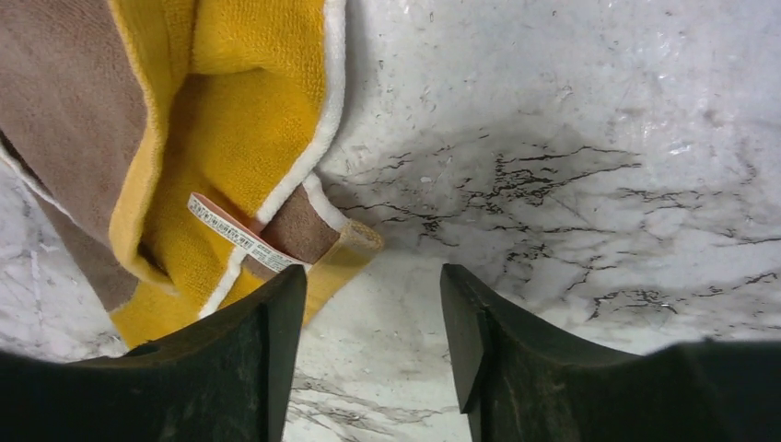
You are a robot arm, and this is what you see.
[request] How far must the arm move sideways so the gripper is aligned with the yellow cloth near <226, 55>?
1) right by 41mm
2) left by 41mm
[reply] 2
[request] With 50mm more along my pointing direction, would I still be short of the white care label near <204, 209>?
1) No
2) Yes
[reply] 1
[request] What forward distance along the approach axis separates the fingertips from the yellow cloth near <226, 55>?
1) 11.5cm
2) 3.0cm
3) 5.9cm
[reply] 2
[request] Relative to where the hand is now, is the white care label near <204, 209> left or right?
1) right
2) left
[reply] 2
